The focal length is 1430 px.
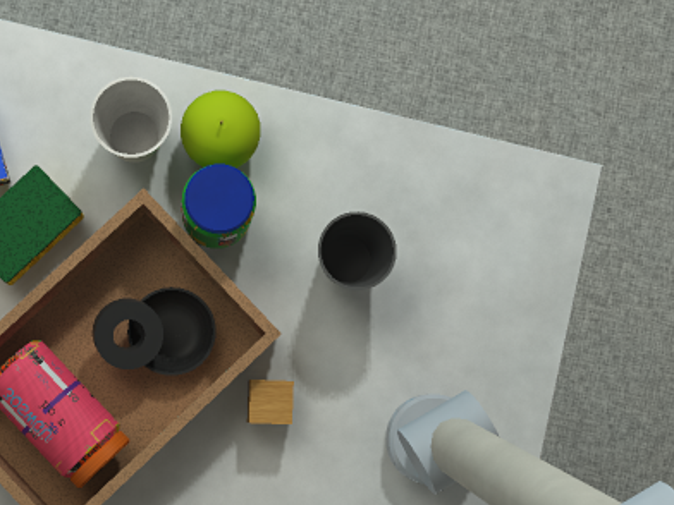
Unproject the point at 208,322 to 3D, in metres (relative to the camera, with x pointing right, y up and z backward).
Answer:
(-0.132, -0.072, -1.464)

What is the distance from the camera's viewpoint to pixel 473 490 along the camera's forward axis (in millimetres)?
1220

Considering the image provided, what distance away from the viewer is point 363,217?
142.8cm

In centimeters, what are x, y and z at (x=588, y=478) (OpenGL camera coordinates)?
(40.4, -36.4, -233.4)

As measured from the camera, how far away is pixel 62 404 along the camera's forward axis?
4.539 feet

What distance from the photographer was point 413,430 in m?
1.36

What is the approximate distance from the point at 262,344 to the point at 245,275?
10.7 cm

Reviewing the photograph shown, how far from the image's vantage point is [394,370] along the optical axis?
4.920 ft

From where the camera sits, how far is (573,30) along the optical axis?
2.41 m

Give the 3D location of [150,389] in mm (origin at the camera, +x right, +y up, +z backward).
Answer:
(-192, -141, -1467)

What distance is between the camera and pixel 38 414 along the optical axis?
138.0 cm

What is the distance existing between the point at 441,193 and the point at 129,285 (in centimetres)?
34.3

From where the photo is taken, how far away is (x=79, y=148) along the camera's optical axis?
148.9 cm

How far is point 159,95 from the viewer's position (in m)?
1.41
